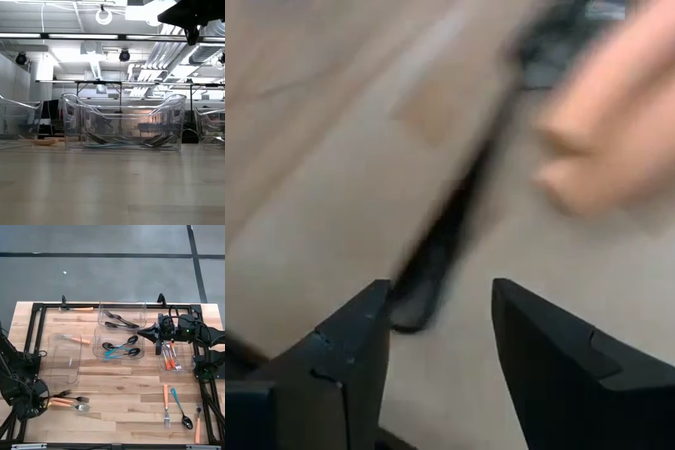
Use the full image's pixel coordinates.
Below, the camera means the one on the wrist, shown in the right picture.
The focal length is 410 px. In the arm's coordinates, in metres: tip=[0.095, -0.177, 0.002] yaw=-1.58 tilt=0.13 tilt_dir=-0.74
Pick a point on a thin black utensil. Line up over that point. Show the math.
Thin black utensil: pixel (441, 238)
Going straight down, the gripper lands at: (435, 274)
Error right in the picture ≈ 0.002 m
Error up in the picture ≈ 0.012 m
Picture right, in the arm's axes = (cos(yaw), sin(yaw)) = (cos(-1.58), sin(-1.58)) = (-0.009, -1.000)
Picture up, in the arm's axes = (-sin(yaw), cos(yaw)) = (1.000, -0.009)
Move = error right × picture right + error up × picture up = 0.002 × (-0.009, -1.000) + 0.012 × (1.000, -0.009) = (0.012, -0.002) m
Target = tip + move = (0.095, -0.177) + (0.012, -0.002) = (0.107, -0.179) m
Length of the move = √(0.012² + (-0.002)²) = 0.012 m
Lined up to begin with (within 0.02 m)? 0.012 < 0.02, so yes
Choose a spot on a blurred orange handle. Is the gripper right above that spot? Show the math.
Blurred orange handle: pixel (655, 106)
Going straight down, the gripper lands at: (435, 274)
Error right in the picture ≈ 0.057 m
Error up in the picture ≈ 0.050 m
Picture right, in the arm's axes = (cos(yaw), sin(yaw)) = (cos(-1.58), sin(-1.58)) = (-0.009, -1.000)
Picture up, in the arm's axes = (-sin(yaw), cos(yaw)) = (1.000, -0.009)
Move = error right × picture right + error up × picture up = 0.057 × (-0.009, -1.000) + 0.050 × (1.000, -0.009) = (0.049, -0.057) m
Target = tip + move = (0.095, -0.177) + (0.049, -0.057) = (0.144, -0.234) m
Length of the move = √(0.049² + (-0.057)²) = 0.075 m
Lined up (within 0.02 m)? 0.075 ≥ 0.02, so no
